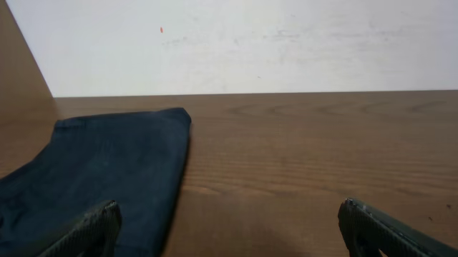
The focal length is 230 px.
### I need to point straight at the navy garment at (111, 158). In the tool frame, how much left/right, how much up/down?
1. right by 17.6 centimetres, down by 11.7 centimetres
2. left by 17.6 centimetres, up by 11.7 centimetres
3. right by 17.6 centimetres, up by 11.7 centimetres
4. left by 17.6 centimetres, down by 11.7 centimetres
4

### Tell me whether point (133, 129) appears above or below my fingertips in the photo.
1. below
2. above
2

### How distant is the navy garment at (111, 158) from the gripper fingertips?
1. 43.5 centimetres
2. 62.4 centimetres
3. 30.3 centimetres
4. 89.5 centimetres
3

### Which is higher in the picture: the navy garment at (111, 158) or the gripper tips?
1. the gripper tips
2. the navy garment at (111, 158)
2

